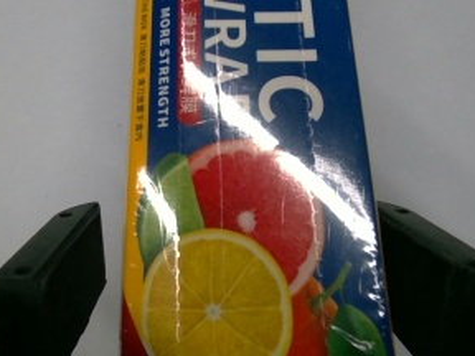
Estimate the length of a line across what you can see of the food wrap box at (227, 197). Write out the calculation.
Physical size ≈ 5.1 cm
Edges: (127, 197), (373, 197)
Size in pixels = 373 - 127 = 246 px
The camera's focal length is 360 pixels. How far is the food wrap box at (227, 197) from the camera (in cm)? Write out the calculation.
Distance from the camera = focal length × physical size / size in pixels = 360 × 5.1 / 246 = 7.5 cm
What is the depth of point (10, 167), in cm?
13.9
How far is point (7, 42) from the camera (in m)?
0.153
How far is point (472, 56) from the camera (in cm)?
14.1
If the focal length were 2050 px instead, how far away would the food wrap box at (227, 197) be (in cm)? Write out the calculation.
Distance from the camera = focal length × physical size / size in pixels = 2050 × 5.1 / 246 = 42.5 cm
